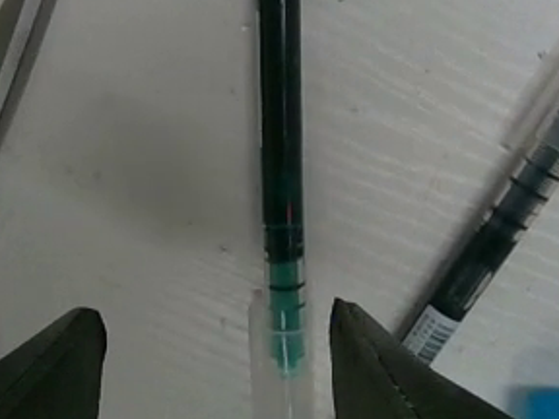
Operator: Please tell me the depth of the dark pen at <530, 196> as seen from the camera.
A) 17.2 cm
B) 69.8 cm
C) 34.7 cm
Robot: A) 17.2 cm
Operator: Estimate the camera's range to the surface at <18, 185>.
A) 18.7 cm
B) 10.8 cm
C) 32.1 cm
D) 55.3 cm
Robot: A) 18.7 cm
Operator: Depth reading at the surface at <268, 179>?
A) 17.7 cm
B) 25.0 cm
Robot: A) 17.7 cm
